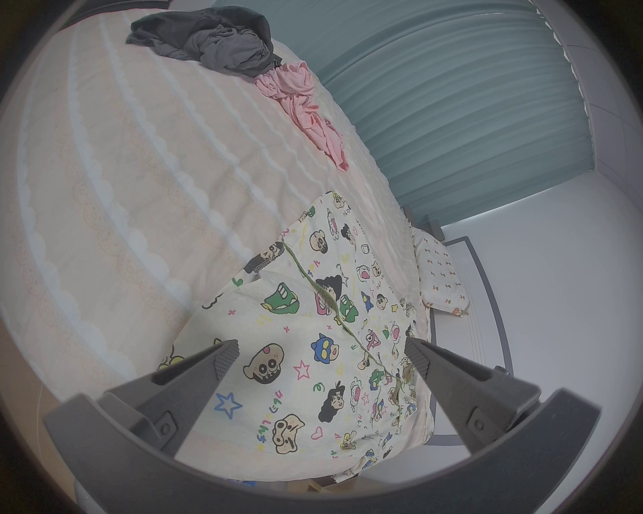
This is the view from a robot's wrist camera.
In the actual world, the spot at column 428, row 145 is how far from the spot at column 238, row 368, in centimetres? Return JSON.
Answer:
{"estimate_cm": 169.4}
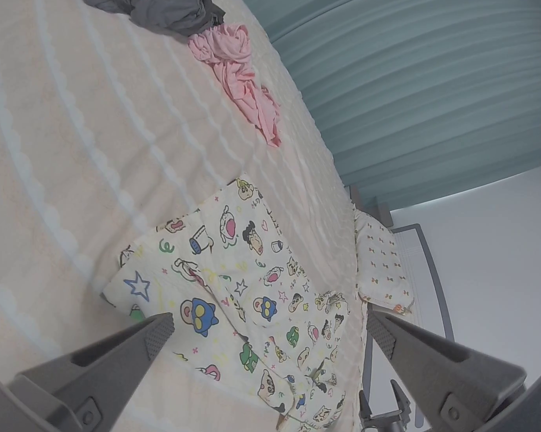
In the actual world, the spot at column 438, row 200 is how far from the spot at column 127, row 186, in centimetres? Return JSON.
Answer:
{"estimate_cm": 209.8}
